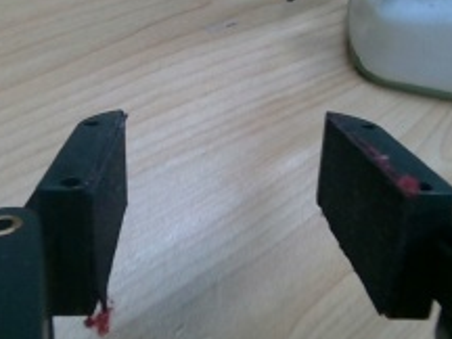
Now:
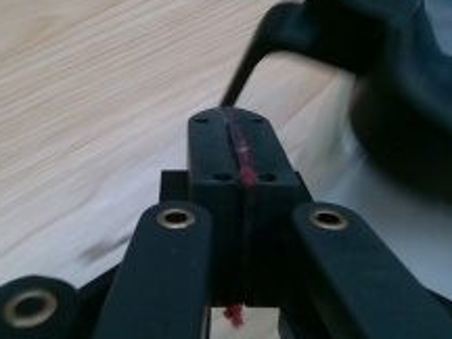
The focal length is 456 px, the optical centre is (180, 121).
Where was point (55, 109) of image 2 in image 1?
out of view
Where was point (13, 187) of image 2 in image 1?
out of view
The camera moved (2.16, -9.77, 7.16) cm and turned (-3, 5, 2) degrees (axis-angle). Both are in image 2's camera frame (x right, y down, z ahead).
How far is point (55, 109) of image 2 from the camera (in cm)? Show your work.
Match in image 1: out of view, so can't triangulate
Depth ≈ 18.1 cm
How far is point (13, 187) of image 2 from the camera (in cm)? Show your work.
Match in image 1: out of view, so can't triangulate
Depth ≈ 15.6 cm
